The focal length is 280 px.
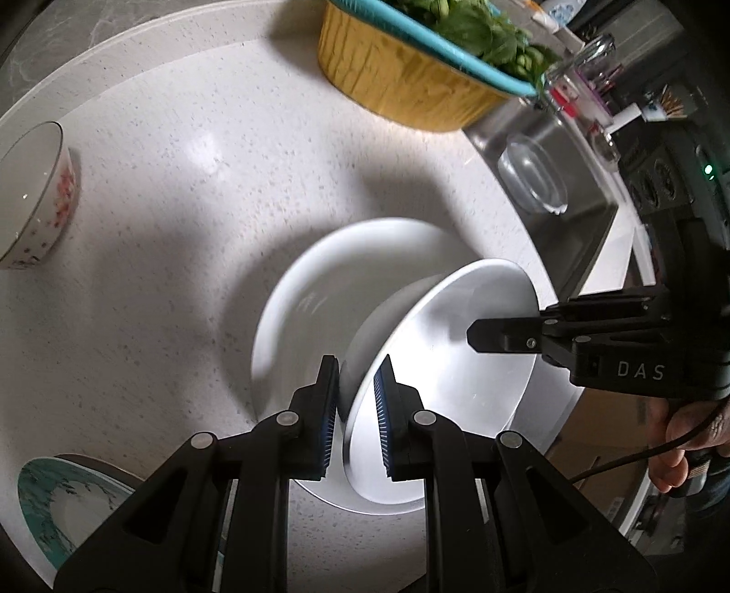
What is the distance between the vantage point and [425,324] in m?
0.162

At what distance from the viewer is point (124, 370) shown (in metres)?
0.127

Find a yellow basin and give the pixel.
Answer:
(402,78)

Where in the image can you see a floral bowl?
(41, 196)

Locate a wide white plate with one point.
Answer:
(297,319)

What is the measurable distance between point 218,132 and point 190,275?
0.103 meters

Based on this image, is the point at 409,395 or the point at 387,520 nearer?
the point at 409,395

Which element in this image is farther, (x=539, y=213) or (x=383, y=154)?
(x=539, y=213)

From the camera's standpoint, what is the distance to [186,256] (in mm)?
147

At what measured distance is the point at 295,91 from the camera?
0.186 m

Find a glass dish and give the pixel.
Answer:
[534,178]

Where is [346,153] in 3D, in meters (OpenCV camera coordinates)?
(-0.009, -0.108, 0.196)

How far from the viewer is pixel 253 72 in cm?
17.2

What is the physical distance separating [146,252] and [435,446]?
181 millimetres

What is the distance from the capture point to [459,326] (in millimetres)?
165

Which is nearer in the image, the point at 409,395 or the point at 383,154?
the point at 409,395

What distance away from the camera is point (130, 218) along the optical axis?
0.130 meters

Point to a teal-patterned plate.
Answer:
(55,497)

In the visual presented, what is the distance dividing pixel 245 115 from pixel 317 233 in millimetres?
110

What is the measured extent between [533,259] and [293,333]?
272 mm

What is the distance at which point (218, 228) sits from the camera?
0.154 metres

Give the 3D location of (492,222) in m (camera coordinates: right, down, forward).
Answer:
(0.135, -0.073, 0.253)

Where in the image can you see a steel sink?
(584, 228)
